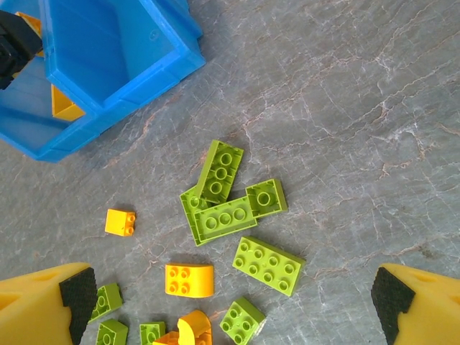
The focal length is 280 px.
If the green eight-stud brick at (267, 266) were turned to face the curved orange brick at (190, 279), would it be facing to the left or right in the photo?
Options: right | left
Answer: left
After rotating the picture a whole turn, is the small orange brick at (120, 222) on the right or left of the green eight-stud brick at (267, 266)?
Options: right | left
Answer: left
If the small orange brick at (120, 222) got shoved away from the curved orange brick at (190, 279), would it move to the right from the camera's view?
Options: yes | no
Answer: no
